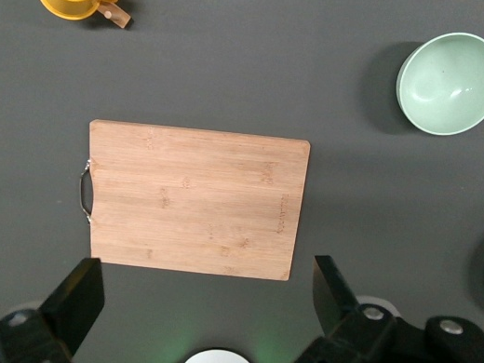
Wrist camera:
Query: Rotate the picture 90 degrees clockwise: which edge, bottom or top, is the mint-green bowl near (449, 83) now closer to? Answer in JSON.
Result: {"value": "bottom"}
Query: If the robot was trying to centre the mint-green bowl near (449, 83), did its aim overshoot to the left? Answer in JSON.
Result: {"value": "yes"}
